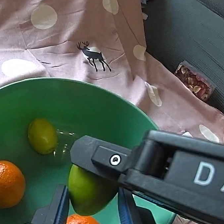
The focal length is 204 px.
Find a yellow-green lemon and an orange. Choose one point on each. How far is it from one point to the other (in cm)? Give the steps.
Yellow-green lemon: pixel (42, 136), depth ~ 23.1 cm
Orange: pixel (3, 184), depth ~ 16.1 cm
Gap across the image ~ 4.7 cm
Depth gap = 23.1 - 16.1 = 7.0 cm
Straight-line distance = sqrt(gap across the image**2 + depth gap**2) = sqrt(4.7**2 + 7.0**2) = 8.4 cm
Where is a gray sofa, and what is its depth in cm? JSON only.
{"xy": [211, 23], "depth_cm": 54.9}
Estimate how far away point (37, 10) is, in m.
0.42
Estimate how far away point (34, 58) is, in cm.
38.3
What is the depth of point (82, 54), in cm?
45.1
